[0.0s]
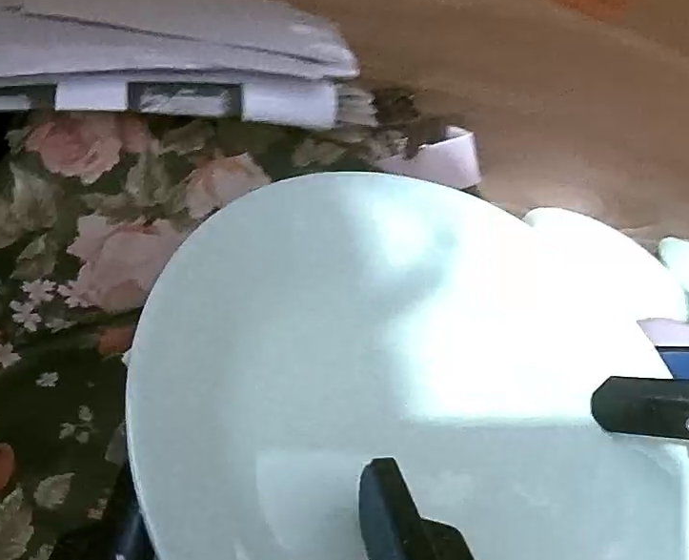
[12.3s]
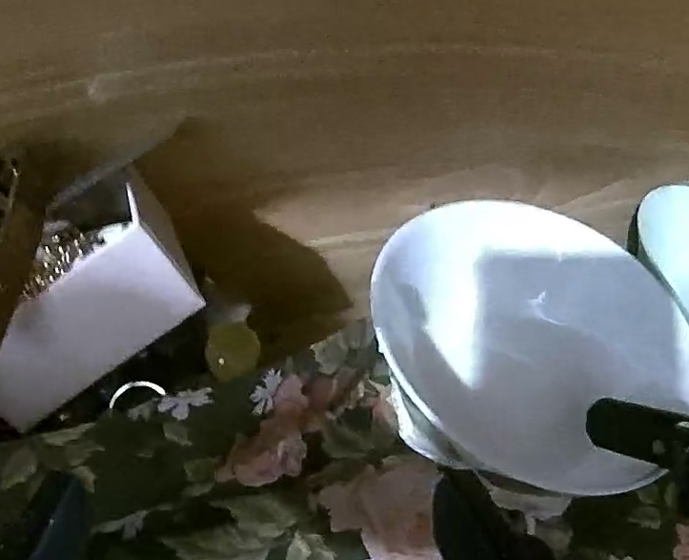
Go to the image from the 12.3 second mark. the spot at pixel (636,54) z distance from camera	23.6 centimeters
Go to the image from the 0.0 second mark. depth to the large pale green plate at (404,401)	16.6 centimeters
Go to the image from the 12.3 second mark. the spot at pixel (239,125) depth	20.4 centimeters
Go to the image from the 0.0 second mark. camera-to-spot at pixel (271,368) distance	14.8 centimeters
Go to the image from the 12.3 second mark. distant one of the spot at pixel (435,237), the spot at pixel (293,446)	The spot at pixel (435,237)
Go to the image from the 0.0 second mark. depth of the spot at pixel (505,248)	20.9 centimeters
